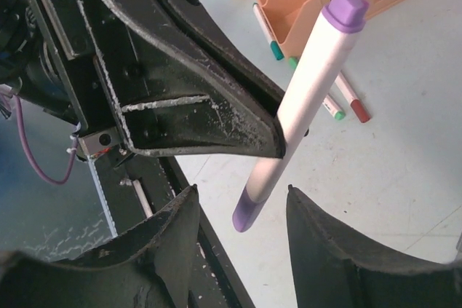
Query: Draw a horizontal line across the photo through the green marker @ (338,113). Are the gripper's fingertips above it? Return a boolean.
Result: false
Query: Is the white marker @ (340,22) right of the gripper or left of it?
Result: right
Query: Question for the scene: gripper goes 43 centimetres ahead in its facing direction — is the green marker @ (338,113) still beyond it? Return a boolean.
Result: false
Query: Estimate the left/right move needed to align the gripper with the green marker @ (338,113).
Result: right 0.122 metres
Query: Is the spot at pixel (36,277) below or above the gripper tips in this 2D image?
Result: below
